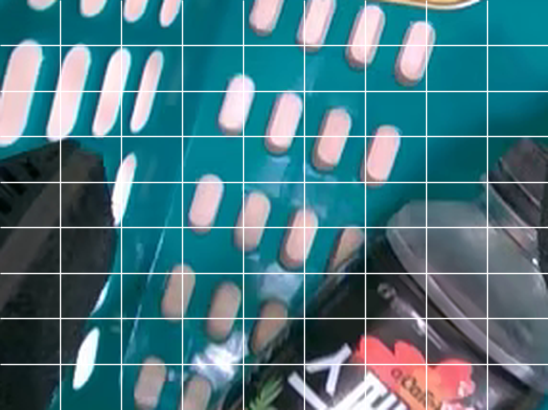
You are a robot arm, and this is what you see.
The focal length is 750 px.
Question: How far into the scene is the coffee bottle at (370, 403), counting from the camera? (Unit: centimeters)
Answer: 20.2 centimetres.

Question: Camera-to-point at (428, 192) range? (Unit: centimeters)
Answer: 25.7 centimetres.

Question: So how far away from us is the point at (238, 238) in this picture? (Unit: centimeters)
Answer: 27.7 centimetres.

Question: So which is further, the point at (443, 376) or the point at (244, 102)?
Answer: The point at (244, 102).

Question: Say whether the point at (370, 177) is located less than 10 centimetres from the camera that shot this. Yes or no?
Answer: No.

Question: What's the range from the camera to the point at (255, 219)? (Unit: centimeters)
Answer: 27.4 centimetres.

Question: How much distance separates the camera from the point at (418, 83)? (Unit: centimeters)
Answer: 24.9 centimetres.

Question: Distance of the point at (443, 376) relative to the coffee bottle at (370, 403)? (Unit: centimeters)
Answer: 2.1 centimetres.

